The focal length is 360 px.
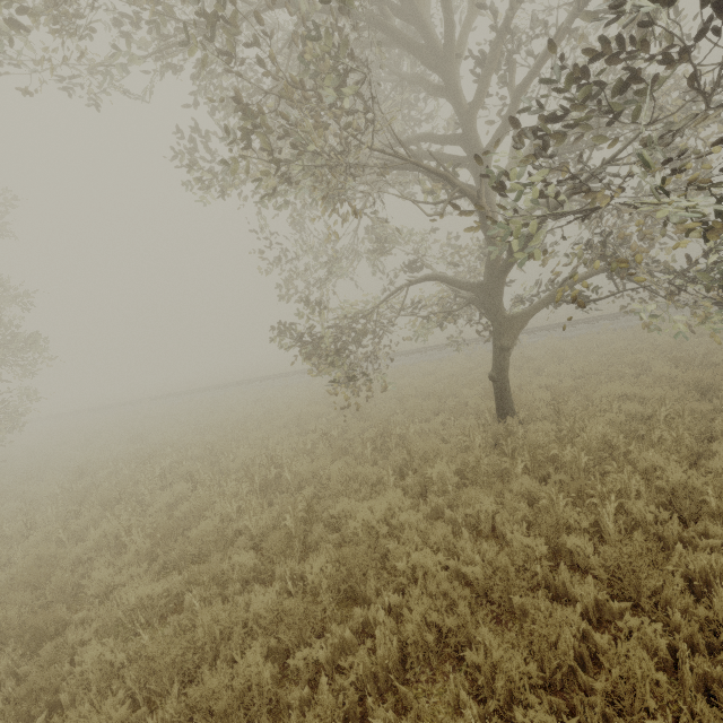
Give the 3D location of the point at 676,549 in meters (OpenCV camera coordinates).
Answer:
(3.50, 2.09, 4.02)

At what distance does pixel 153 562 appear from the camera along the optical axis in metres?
6.41

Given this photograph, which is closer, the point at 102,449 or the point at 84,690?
the point at 84,690

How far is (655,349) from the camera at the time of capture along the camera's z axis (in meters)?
12.6

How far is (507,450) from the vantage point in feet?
23.5

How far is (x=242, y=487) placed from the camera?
26.1 feet

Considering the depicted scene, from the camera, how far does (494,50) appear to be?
7.13 m

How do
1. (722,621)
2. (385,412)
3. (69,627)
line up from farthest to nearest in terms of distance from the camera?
1. (385,412)
2. (69,627)
3. (722,621)

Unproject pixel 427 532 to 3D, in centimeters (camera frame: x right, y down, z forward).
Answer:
(97, 250, 529)

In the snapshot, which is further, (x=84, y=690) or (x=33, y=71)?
(x=33, y=71)

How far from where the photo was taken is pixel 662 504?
493 centimetres

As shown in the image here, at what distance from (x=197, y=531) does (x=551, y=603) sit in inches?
205

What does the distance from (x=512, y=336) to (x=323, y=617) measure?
6674 millimetres

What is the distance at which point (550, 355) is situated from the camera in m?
15.0

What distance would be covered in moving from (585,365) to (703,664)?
401 inches

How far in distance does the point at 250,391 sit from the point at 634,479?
22.0m

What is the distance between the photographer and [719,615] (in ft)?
10.1

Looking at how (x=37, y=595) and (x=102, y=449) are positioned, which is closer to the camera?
(x=37, y=595)

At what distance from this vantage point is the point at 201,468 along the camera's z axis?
954 centimetres

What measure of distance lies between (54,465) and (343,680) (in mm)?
15982

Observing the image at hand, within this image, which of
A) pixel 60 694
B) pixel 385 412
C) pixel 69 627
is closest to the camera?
pixel 60 694

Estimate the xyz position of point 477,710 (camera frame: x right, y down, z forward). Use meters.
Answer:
(0.96, 2.89, 3.00)

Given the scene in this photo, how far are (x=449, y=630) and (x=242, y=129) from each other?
6.81 metres
